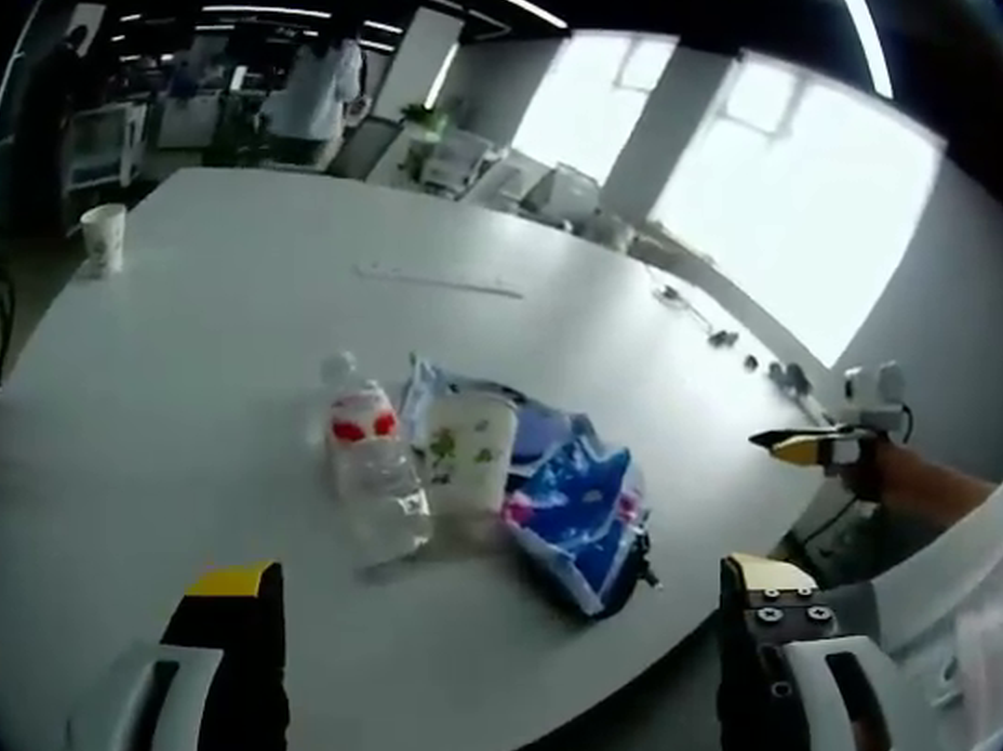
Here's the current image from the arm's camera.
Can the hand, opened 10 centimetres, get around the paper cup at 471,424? Yes.
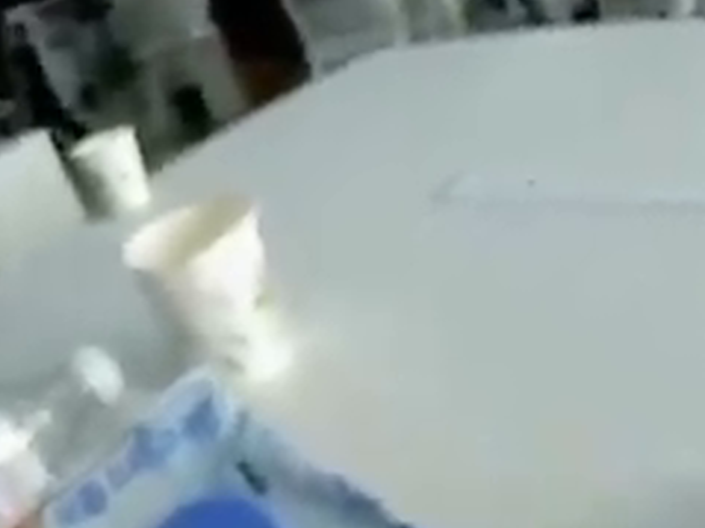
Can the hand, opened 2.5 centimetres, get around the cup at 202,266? No.
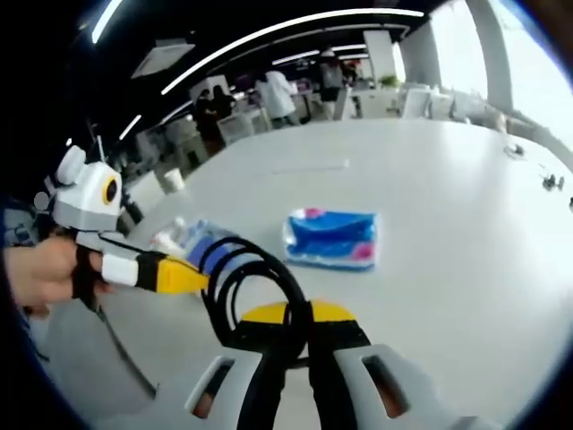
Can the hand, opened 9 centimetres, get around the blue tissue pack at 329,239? No.
